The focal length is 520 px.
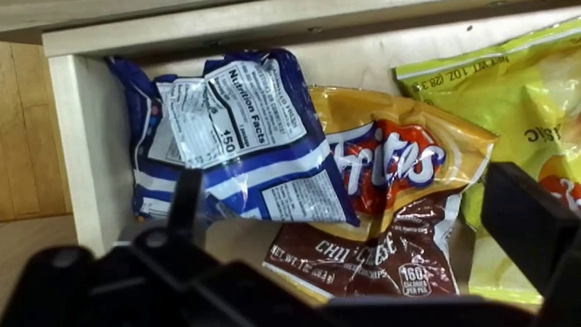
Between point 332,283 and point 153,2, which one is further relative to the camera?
point 332,283

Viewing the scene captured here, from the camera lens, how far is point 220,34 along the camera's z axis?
0.239 metres

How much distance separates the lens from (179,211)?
5.05 inches

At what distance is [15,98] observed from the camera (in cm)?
103.9

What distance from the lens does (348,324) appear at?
0.280 feet

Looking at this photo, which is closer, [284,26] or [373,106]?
[284,26]

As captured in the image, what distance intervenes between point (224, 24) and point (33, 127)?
3.177ft

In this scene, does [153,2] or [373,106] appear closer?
[153,2]

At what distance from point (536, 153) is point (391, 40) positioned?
0.338ft

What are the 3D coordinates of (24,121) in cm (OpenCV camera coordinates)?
(-55.7, -8.8, 104.8)

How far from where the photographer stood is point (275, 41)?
12.32 inches

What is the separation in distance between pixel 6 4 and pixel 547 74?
0.875 feet

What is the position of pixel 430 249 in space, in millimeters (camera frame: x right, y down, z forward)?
(80, 49, 311)

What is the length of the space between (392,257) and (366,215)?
27 millimetres

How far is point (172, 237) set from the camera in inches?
4.57

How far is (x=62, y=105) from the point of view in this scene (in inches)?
9.84

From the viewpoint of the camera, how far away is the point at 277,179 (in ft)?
0.948
